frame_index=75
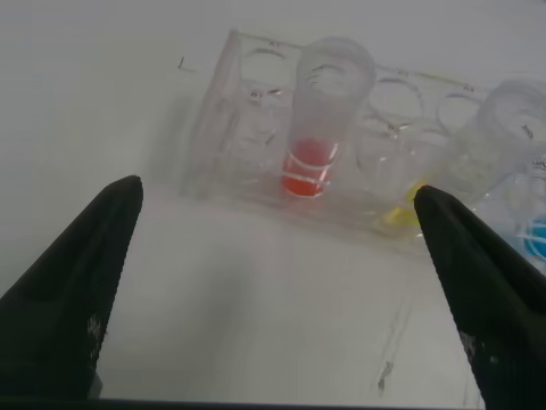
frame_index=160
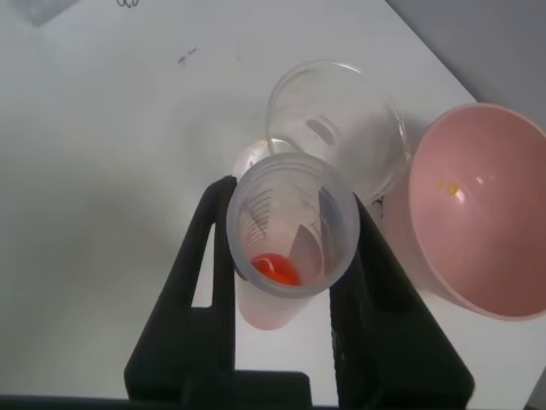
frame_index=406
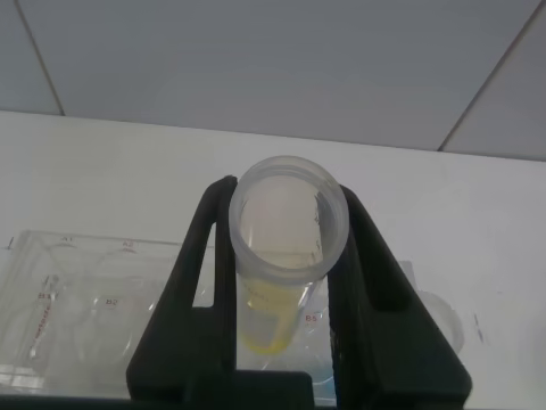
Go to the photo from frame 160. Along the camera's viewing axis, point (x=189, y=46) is 29cm out.
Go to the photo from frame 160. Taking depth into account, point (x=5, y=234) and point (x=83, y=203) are 5cm apart.
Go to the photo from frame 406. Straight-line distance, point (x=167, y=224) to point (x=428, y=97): 27cm.
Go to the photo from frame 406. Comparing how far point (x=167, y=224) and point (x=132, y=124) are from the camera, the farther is point (x=132, y=124).
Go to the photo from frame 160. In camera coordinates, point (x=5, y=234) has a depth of 22cm.
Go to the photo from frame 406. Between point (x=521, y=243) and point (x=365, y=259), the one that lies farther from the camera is point (x=521, y=243).
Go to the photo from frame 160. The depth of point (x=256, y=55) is 31cm.
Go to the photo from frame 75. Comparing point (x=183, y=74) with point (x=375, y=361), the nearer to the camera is point (x=375, y=361).
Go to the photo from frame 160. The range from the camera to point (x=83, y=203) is 24cm.
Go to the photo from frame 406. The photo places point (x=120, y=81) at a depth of 34cm.
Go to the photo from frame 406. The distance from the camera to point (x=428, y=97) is 35cm.
